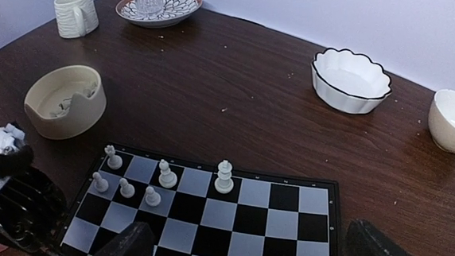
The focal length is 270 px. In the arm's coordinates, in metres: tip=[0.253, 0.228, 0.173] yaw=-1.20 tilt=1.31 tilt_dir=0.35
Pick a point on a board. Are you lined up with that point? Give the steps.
Board: at (267, 234)
Going straight down, the gripper lands: below the image
Offset right in the image ≈ 0.028 m
Offset up in the image ≈ 0.063 m
Image right, in the arm's axes = (cos(yaw), sin(yaw)) = (cos(-1.20), sin(-1.20)) = (0.362, -0.932)
Image up, in the arm's axes = (-sin(yaw), cos(yaw)) = (0.932, 0.362)
Move = offset right × image right + offset up × image up = 0.028 × (0.362, -0.932) + 0.063 × (0.932, 0.362) = (0.069, -0.003) m
Goal = tip + move = (0.253, 0.228) + (0.069, -0.003) = (0.322, 0.225) m
Distance to move = √(0.069² + (-0.003)²) = 0.069 m
Lined up (within 0.02 m)? 0.069 ≥ 0.02, so no
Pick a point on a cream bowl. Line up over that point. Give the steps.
Cream bowl: at (449, 106)
Going straight down, the gripper lands: below the image
Offset right in the image ≈ 0.357 m
Offset up in the image ≈ 0.239 m
Image right, in the arm's axes = (cos(yaw), sin(yaw)) = (cos(-1.20), sin(-1.20)) = (0.362, -0.932)
Image up, in the arm's axes = (-sin(yaw), cos(yaw)) = (0.932, 0.362)
Move = offset right × image right + offset up × image up = 0.357 × (0.362, -0.932) + 0.239 × (0.932, 0.362) = (0.352, -0.246) m
Goal = tip + move = (0.253, 0.228) + (0.352, -0.246) = (0.605, -0.018) m
Distance to move = √(0.352² + (-0.246)²) = 0.429 m
Lined up already (within 0.02 m)? 0.429 ≥ 0.02, so no
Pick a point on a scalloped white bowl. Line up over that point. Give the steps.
Scalloped white bowl: at (350, 83)
Going straight down, the gripper lands: below the image
Offset right in the image ≈ 0.194 m
Offset up in the image ≈ 0.331 m
Image right, in the arm's axes = (cos(yaw), sin(yaw)) = (cos(-1.20), sin(-1.20)) = (0.362, -0.932)
Image up, in the arm's axes = (-sin(yaw), cos(yaw)) = (0.932, 0.362)
Move = offset right × image right + offset up × image up = 0.194 × (0.362, -0.932) + 0.331 × (0.932, 0.362) = (0.379, -0.061) m
Goal = tip + move = (0.253, 0.228) + (0.379, -0.061) = (0.632, 0.167) m
Distance to move = √(0.379² + (-0.061)²) = 0.384 m
Lined up already (within 0.02 m)? 0.384 ≥ 0.02, so no
